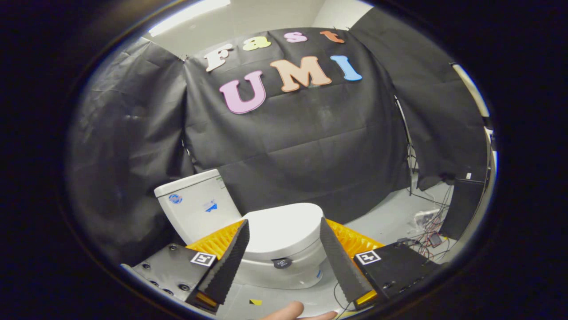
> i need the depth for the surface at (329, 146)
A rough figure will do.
81 centimeters
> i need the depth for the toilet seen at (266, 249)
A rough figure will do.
27 centimeters
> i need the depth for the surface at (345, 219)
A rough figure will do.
89 centimeters
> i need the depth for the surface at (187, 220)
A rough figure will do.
42 centimeters
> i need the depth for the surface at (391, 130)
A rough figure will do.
78 centimeters
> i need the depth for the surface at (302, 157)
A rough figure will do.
83 centimeters
